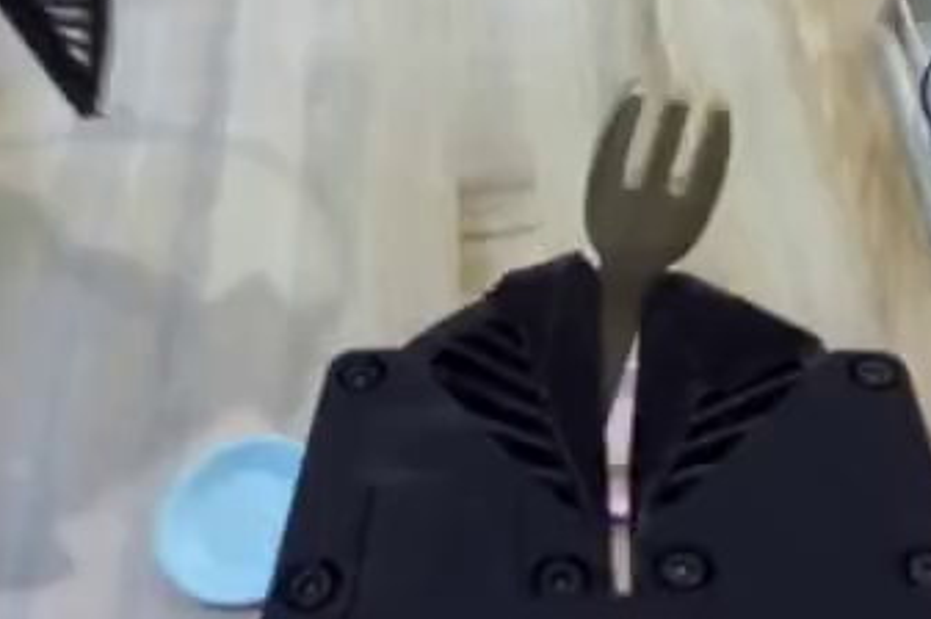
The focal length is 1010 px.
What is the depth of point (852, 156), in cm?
61.3
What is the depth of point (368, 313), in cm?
54.3
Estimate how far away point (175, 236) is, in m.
0.57
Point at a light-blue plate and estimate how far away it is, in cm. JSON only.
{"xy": [225, 509], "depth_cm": 47.8}
